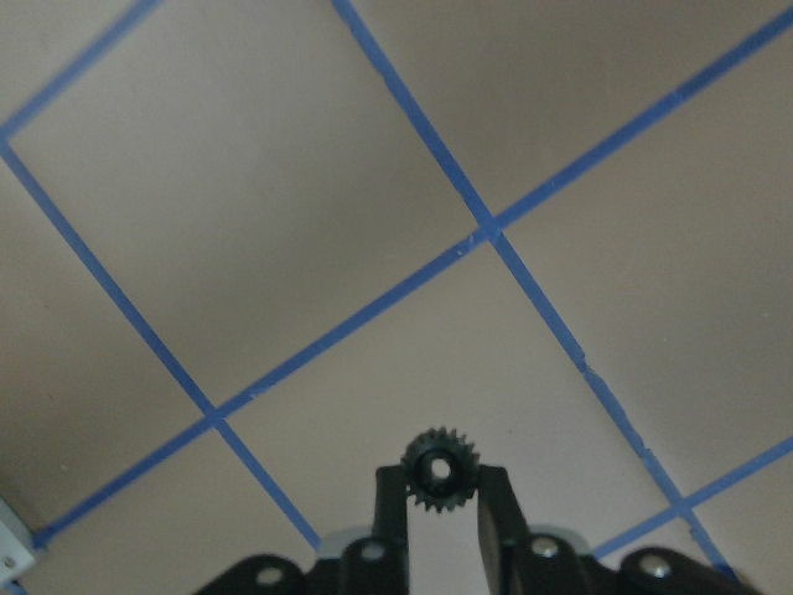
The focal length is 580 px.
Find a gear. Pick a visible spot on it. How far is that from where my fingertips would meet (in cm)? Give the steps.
Where the fingertips would meet: at (441, 505), depth ≈ 16.0 cm
Gear: at (439, 461), depth ≈ 17.3 cm
Forward = object depth - fingertip depth = 17.3 - 16.0 = 1.3 cm
Right of the fingertips ≈ 0.0 cm
Down from the fingertips ≈ -0.8 cm
Total distance = sqrt(forward^2 + right^2 + down^2) = sqrt(1.3^2 + 0.0^2 + (-0.8)^2) = 1.5 cm
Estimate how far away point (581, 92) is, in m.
0.354
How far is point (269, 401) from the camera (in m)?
0.416
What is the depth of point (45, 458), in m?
0.442
